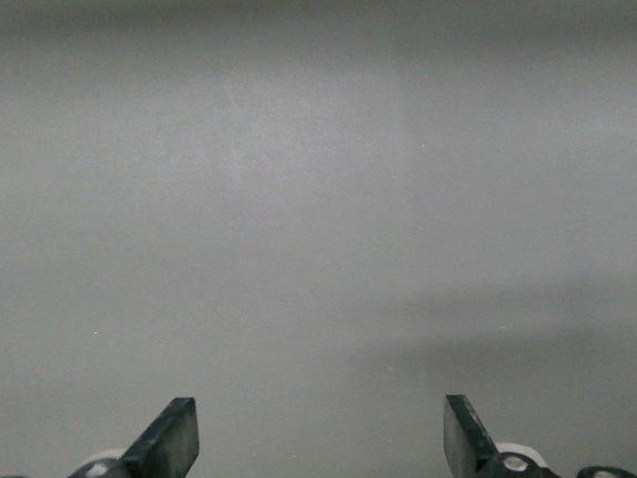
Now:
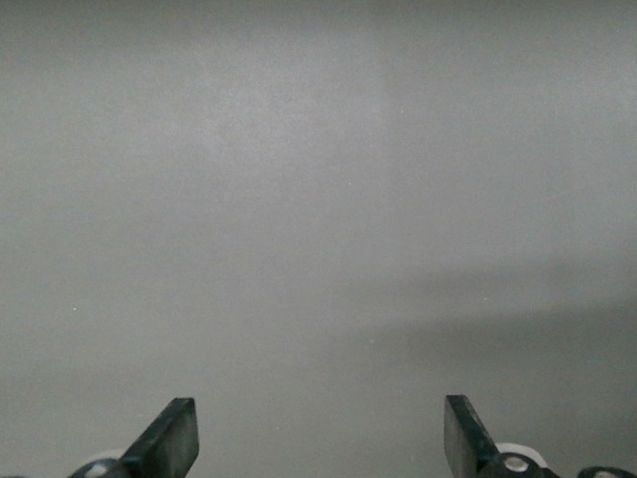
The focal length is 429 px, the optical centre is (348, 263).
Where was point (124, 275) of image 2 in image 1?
[146, 300]
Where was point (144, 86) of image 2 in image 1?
[173, 117]
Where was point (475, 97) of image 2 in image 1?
[494, 132]
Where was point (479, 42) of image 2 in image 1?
[498, 80]
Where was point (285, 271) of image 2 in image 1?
[306, 298]
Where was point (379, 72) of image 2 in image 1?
[401, 107]
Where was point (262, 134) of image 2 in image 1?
[287, 164]
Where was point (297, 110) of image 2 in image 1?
[322, 142]
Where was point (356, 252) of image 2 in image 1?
[376, 280]
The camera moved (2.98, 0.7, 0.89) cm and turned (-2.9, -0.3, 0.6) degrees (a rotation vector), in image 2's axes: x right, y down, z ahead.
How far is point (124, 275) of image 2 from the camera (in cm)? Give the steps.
Same point in image 1: (146, 300)
Lens distortion: small
Corrected for the turn = (146, 300) rotated by (2.9, 0.3, -0.6) degrees = (150, 280)
Shift in x = 150 - 124 = 26 px
Pixels from centre = 150 - 348 = -198 px
Depth = (focal length * move right - pixels from centre * move ahead) / shift = (429 * 2.98 - (-198) * 0.89) / 26 = (1278.42 - (-176.22)) / 26 = 1454.64 / 26 = 55.9 cm
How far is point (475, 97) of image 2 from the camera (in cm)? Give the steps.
Same point in image 1: (494, 132)
Lens distortion: small
Corrected for the turn = (494, 132) rotated by (2.9, 0.3, -0.6) degrees = (498, 106)
Shift in x = 498 - 475 = 23 px
Pixels from centre = 498 - 348 = 150 px
Depth = (focal length * move right - pixels from centre * move ahead) / shift = (429 * 2.98 - 150 * 0.89) / 23 = (1278.42 - 133.5) / 23 = 1144.92 / 23 = 49.8 cm
